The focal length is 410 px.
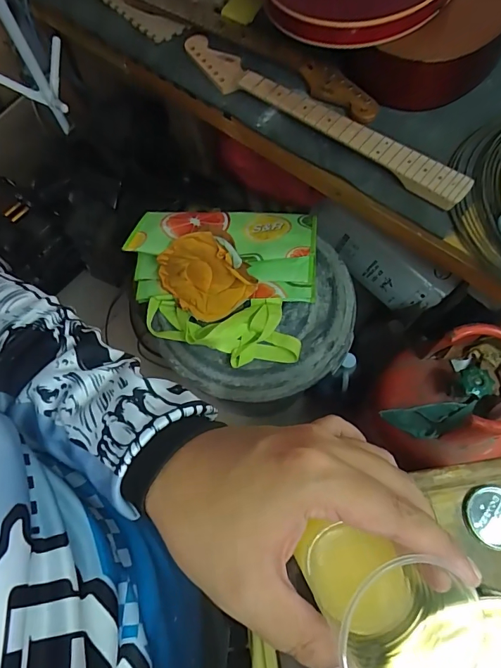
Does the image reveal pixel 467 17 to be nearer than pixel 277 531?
No

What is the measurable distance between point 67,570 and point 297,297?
0.683 metres

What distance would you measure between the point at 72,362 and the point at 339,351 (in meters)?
0.676

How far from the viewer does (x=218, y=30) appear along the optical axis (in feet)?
2.799

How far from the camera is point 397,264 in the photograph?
97.2 centimetres

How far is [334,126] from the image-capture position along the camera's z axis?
72.9 centimetres

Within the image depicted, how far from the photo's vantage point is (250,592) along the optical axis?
6.58 inches

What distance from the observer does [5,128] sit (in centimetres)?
128.9

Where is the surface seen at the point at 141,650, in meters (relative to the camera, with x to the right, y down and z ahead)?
(-0.060, 0.174, 0.227)

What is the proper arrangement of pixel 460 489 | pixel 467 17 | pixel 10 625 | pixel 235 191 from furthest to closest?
pixel 235 191, pixel 467 17, pixel 460 489, pixel 10 625

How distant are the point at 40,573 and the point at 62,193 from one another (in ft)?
3.997

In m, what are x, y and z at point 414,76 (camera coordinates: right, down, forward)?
(0.284, -0.444, 0.712)

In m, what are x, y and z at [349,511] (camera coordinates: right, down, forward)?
(0.040, 0.071, 0.165)

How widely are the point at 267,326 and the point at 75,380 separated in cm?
59.1

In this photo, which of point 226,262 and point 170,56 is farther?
point 170,56

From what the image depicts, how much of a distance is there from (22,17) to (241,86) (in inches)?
31.81

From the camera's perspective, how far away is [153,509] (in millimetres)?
185

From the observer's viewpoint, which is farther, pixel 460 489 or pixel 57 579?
pixel 460 489

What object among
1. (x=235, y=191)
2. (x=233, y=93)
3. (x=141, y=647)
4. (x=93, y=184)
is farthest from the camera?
(x=93, y=184)

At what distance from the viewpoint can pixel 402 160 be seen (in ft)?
2.257

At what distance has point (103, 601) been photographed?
0.703 feet

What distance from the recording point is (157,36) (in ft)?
3.053

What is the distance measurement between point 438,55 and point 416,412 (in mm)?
637
